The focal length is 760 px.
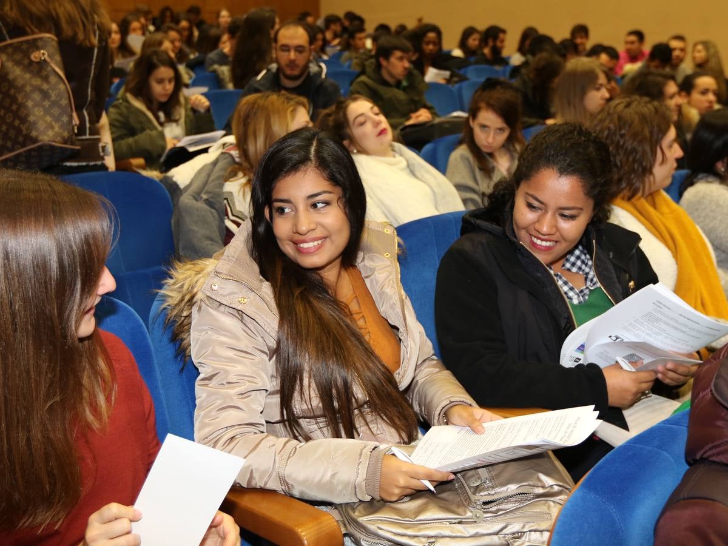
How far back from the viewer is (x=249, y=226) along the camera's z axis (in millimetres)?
1807

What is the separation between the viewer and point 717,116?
3.11m

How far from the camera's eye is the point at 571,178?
2.01 metres

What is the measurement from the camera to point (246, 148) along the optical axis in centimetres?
290

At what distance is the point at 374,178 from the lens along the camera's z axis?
10.4 ft

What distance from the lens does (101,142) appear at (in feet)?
9.87

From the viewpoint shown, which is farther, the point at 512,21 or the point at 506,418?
the point at 512,21

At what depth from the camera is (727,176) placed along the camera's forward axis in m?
3.10

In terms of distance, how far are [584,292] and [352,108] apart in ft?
4.70

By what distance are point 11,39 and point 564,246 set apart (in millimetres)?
1789

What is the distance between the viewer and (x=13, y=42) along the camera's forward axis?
2.34 metres

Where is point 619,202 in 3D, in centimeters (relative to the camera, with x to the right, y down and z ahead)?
(89, -25, 266)

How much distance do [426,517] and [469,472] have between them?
6.1 inches

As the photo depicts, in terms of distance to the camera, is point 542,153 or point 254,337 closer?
point 254,337

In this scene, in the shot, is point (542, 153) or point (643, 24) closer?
point (542, 153)

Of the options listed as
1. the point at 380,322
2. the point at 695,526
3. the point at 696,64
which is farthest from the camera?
the point at 696,64

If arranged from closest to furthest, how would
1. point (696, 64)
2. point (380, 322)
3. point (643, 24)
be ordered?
point (380, 322) < point (696, 64) < point (643, 24)

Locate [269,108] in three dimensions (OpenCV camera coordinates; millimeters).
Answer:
(-356, -620, 2878)

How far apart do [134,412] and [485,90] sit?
107 inches

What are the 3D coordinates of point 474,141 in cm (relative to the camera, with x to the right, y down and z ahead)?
(53, -63, 364)

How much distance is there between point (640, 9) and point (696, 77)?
6308mm

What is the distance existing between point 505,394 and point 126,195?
5.17 ft

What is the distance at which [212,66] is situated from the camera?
21.7 ft
